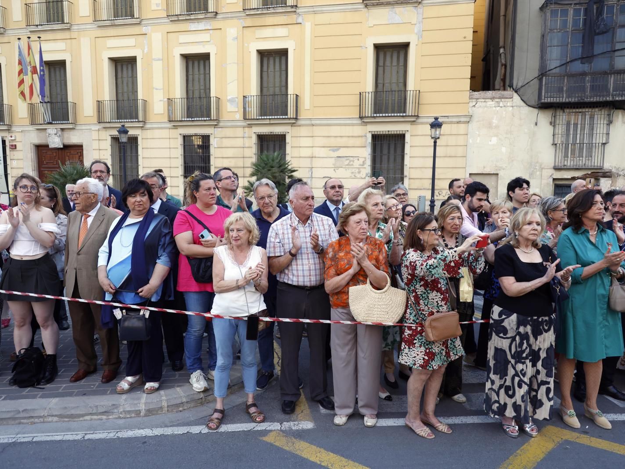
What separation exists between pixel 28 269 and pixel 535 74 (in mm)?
17258

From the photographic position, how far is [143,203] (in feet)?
13.2

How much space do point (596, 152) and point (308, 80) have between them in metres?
11.2

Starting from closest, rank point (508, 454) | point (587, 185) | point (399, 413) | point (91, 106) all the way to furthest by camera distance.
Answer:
point (508, 454) < point (399, 413) < point (587, 185) < point (91, 106)

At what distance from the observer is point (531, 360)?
134 inches

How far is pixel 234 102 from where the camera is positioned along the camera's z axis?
1801cm

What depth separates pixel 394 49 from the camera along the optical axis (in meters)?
17.1

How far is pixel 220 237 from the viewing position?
13.8 feet

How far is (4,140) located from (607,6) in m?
25.6

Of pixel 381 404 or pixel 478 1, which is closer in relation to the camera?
pixel 381 404

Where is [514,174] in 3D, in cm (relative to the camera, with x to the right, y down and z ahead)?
(768, -230, 1623)

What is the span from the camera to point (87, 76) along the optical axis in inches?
740

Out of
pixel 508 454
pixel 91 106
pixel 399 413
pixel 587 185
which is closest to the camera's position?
pixel 508 454

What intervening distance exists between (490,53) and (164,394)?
2069cm

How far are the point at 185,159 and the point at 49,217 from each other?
15.2m

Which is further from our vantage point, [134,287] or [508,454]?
[134,287]

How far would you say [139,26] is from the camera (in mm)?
18192

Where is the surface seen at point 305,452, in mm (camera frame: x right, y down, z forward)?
(-54, 1656, 3232)

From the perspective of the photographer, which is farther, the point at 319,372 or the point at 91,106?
the point at 91,106

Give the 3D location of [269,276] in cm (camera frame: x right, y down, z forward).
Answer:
(-45, 44, 447)

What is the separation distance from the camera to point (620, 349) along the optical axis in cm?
369

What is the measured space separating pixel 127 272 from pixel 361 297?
7.23ft

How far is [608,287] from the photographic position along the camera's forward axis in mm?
3664
